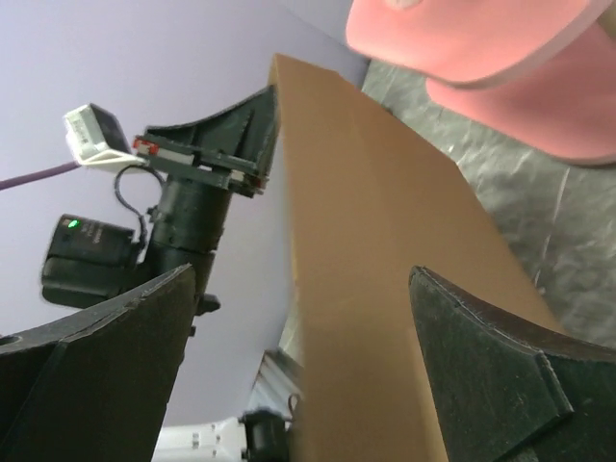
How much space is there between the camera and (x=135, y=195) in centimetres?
70.2

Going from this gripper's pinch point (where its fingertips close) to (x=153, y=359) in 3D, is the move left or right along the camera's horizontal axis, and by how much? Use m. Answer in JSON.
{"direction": "left", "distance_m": 0.043}

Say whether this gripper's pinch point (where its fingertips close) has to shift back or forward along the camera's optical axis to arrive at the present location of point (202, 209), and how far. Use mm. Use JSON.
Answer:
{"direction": "forward", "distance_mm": 158}

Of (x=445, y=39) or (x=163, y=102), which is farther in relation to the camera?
(x=163, y=102)

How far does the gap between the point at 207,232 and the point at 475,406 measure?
0.260 metres

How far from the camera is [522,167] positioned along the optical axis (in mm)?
460

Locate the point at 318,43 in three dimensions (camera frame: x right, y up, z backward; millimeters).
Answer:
(7, 418, -850)

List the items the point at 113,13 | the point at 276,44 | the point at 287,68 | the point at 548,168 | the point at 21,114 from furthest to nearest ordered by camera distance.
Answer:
1. the point at 276,44
2. the point at 113,13
3. the point at 21,114
4. the point at 548,168
5. the point at 287,68

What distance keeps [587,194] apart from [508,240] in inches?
3.65

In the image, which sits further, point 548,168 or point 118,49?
point 118,49

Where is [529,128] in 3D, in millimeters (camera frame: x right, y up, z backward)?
(249, 116, -434)

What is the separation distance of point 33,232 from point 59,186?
0.087m

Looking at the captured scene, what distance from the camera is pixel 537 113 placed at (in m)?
0.432

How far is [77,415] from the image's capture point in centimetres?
7.8

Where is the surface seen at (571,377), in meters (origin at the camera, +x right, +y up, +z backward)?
(0.038, -0.022, -0.056)

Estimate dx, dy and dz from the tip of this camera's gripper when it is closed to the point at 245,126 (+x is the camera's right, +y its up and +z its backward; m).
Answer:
(-0.053, 0.104, -0.167)

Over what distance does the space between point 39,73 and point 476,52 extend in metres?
0.677

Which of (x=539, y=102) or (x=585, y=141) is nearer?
(x=585, y=141)

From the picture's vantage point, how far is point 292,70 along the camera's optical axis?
1.033ft

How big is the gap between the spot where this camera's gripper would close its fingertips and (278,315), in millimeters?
743

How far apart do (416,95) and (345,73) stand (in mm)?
265

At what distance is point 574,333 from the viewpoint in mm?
359

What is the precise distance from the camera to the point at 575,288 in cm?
37.0

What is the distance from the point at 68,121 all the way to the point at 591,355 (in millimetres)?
352

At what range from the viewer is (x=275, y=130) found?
0.317 metres

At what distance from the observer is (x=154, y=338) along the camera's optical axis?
0.113 meters

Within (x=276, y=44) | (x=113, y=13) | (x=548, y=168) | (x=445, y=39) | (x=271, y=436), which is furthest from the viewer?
(x=276, y=44)
